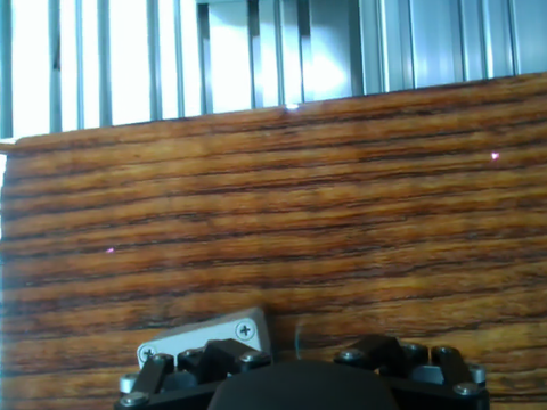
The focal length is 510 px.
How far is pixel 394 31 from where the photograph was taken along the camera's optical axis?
0.385m

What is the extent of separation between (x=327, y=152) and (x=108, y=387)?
0.237 meters

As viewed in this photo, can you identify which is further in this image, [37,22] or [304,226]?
[37,22]

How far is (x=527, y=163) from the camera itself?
1.200 ft

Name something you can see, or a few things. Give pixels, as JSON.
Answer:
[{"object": "box", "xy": [211, 335]}]

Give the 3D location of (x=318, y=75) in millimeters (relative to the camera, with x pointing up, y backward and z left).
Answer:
(98, -389, -34)

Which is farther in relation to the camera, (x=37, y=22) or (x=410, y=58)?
(x=37, y=22)

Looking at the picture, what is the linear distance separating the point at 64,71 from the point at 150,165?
4.01 inches

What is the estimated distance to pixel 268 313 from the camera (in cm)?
38.1

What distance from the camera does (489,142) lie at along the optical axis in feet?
1.213

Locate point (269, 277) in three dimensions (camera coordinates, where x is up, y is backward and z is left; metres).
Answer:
(-0.054, -0.383, 0.003)

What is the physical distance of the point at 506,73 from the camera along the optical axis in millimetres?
373

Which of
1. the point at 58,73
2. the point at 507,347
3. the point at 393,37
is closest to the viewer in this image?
the point at 507,347

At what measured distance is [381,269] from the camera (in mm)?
374

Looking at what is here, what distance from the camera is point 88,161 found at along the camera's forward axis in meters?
0.402

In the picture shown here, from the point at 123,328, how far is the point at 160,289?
0.127 feet

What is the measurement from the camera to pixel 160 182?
39.5 cm

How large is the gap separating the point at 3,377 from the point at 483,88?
1.365 ft
